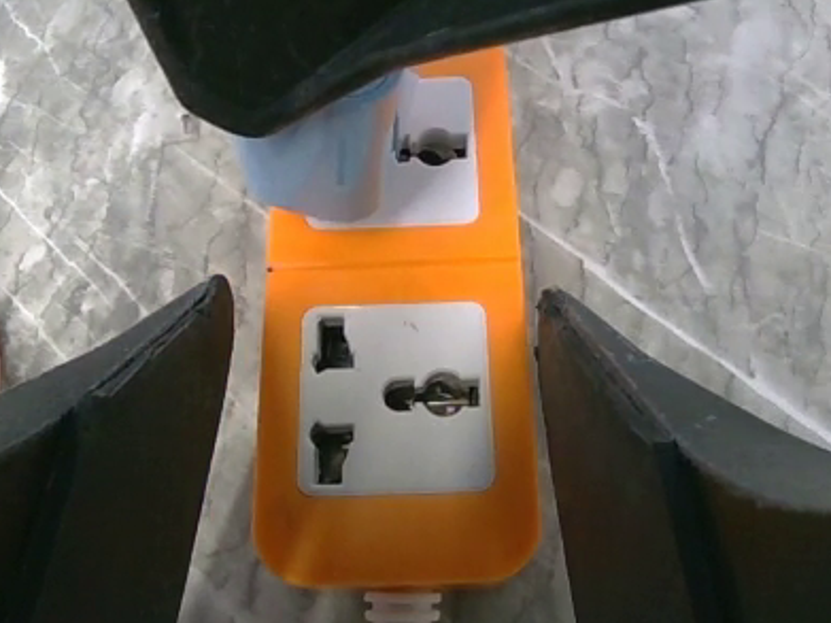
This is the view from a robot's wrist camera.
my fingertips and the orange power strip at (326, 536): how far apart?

The gap is 4.0 cm.

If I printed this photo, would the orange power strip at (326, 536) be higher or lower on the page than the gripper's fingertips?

In the photo, the orange power strip at (326, 536) appears lower than the gripper's fingertips.

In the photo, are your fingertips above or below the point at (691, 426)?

The fingertips appear above the point at (691, 426) in the photo.

